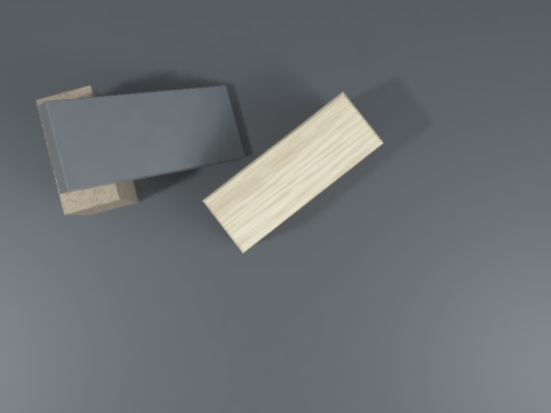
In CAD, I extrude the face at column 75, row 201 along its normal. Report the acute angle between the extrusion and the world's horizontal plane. 90°
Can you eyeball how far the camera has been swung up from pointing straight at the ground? 1°
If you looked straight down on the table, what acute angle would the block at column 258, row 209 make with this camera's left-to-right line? 38°
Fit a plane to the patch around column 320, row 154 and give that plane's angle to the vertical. 90°
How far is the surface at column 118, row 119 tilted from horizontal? 43°
